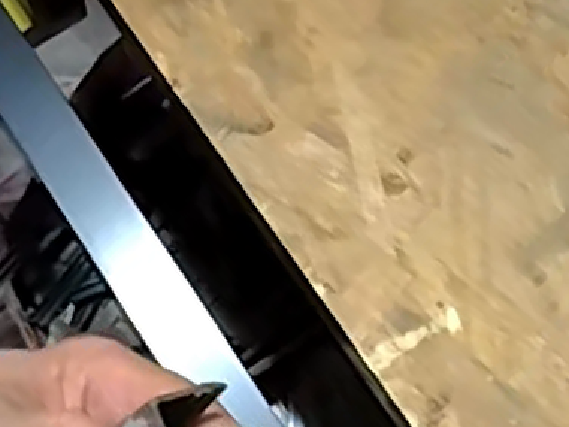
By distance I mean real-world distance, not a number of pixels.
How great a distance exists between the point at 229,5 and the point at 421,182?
0.526 feet

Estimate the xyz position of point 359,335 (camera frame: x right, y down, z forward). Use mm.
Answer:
(41, 67, 545)

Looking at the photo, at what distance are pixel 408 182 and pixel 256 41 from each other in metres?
0.126

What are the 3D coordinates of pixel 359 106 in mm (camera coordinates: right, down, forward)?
(45, -64, 586)

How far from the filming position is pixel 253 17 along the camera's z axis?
59.5cm

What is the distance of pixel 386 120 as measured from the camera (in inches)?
23.15

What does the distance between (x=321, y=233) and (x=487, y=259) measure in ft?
0.320

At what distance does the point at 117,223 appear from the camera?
537mm

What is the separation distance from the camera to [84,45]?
126.1 centimetres

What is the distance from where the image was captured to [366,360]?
21.34 inches

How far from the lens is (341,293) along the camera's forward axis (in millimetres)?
554

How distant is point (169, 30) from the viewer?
1.933 ft

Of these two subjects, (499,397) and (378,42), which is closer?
(499,397)

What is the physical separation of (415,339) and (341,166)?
0.357 ft

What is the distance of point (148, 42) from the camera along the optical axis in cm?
58.6

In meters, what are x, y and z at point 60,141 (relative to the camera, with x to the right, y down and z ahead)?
(-0.129, -0.042, 0.550)

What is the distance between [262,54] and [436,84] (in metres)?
0.109

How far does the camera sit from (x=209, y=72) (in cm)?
58.4

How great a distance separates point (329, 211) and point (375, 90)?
0.277 feet

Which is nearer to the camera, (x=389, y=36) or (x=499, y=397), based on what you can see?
(x=499, y=397)
